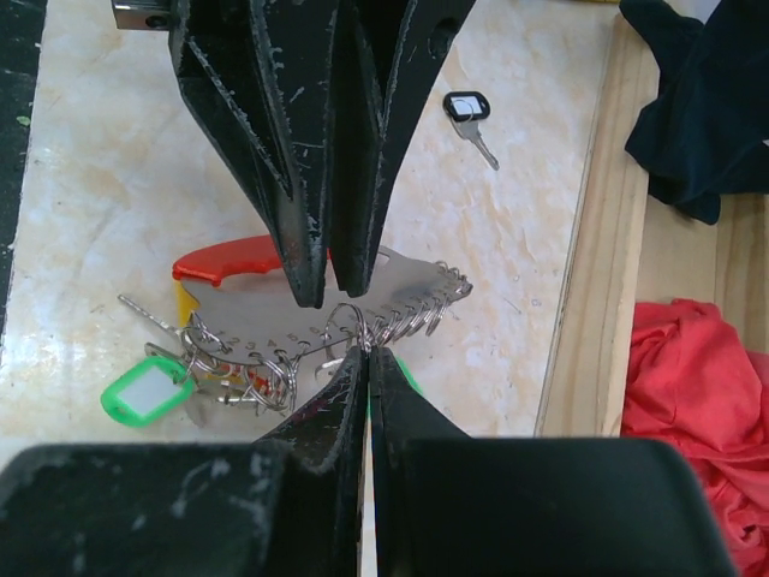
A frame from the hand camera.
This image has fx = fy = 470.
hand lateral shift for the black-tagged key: 2.5 inches right.
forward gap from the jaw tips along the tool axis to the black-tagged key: 9.6 inches.
